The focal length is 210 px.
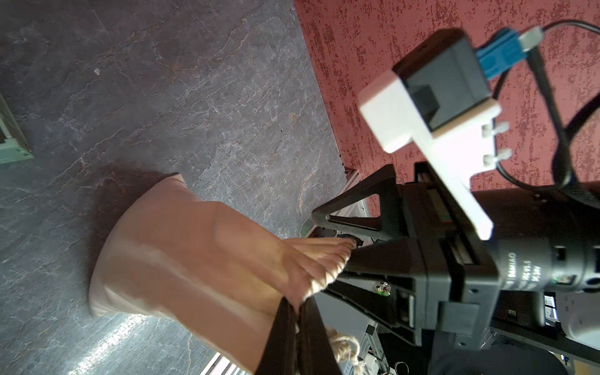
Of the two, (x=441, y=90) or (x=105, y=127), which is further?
(x=105, y=127)

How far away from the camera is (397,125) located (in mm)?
96

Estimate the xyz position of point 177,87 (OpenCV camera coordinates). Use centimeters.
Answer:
(-18.9, -14.5, 33.1)

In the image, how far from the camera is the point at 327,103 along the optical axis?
67.9 centimetres

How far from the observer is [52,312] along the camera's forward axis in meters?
0.237

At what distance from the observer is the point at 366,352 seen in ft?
2.585

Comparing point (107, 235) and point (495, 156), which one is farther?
point (107, 235)

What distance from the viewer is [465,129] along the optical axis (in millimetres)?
91

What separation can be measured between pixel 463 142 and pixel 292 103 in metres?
0.460

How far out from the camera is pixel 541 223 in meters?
0.117

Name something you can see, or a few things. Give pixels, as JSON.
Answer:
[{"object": "bag", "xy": [179, 259]}, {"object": "knotted cord", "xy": [345, 347]}]

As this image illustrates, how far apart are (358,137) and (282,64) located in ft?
1.036

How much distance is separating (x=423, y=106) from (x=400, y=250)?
0.072m

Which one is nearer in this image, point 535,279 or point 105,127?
point 535,279

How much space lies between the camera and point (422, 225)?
0.127 m

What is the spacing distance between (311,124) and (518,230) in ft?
1.609

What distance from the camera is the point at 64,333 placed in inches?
9.61

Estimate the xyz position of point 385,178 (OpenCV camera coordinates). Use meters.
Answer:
(0.072, -0.006, 0.173)
